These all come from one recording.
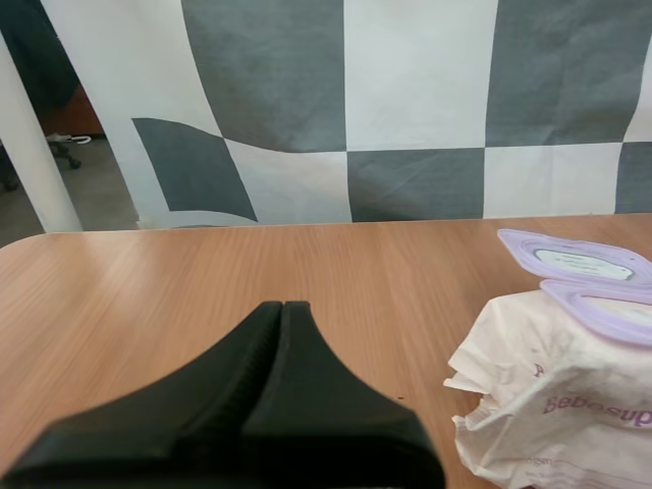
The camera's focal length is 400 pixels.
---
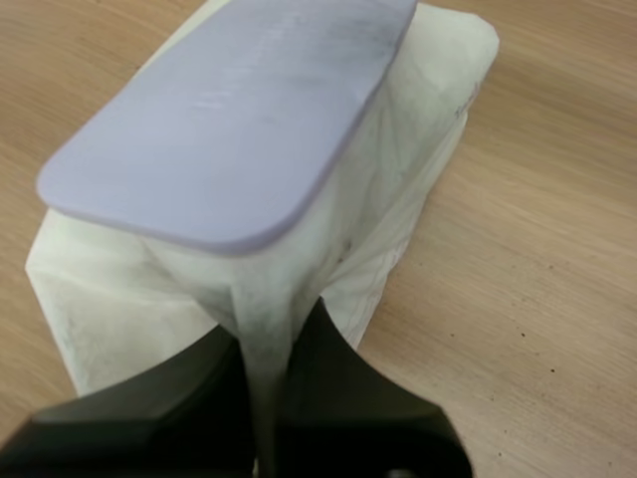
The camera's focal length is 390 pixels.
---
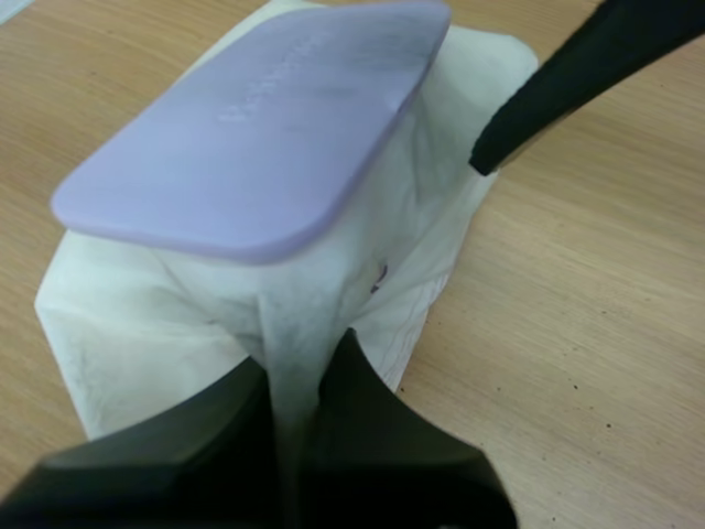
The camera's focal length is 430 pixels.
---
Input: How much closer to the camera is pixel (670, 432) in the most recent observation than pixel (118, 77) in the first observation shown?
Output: 258 millimetres
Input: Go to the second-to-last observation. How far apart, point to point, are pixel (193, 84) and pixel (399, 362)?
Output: 124 millimetres
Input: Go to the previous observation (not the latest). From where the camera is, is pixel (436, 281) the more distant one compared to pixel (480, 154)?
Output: No
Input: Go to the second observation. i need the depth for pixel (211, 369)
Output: 75 millimetres
